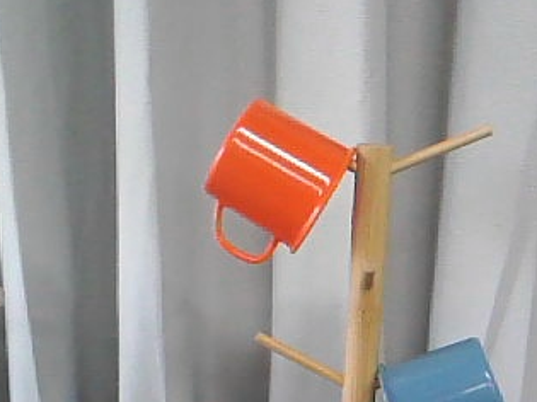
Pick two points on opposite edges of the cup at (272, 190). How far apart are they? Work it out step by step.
Physical size ≈ 6.7 cm
Edges: (216, 159), (317, 216)
Size in the image = √((317 − 216)² + (216 − 159)²) = 116 px
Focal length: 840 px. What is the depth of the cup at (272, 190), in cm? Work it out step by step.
Distance = focal length × physical size / size in the image = 840 × 6.7 / 116 = 48.5 cm
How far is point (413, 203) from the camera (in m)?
0.68
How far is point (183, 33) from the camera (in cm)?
65.6
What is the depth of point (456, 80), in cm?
62.7
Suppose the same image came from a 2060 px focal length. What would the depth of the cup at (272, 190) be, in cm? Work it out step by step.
Distance = focal length × physical size / size in the image = 2060 × 6.7 / 116 = 119.0 cm
